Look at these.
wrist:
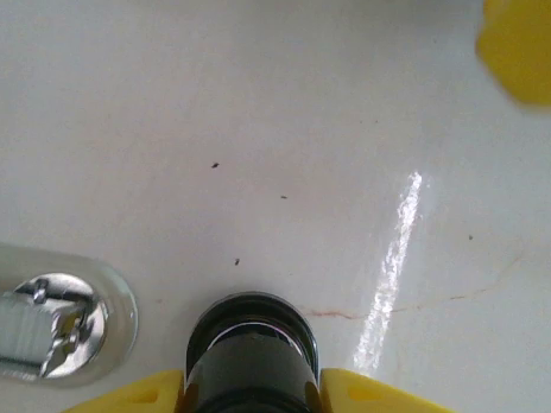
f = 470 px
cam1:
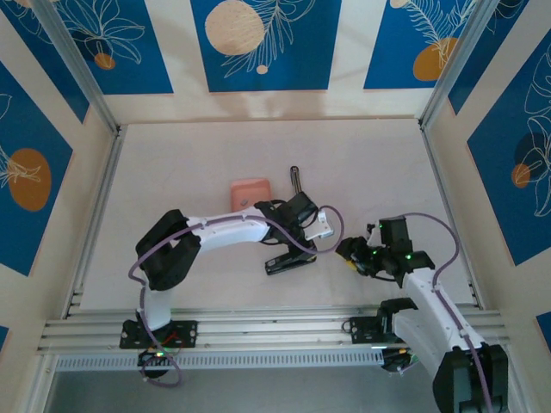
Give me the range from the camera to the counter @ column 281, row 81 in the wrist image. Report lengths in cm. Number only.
15.0

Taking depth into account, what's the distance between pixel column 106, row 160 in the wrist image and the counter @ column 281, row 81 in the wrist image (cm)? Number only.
6.0

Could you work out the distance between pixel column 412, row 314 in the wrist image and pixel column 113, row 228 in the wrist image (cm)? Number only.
9.8

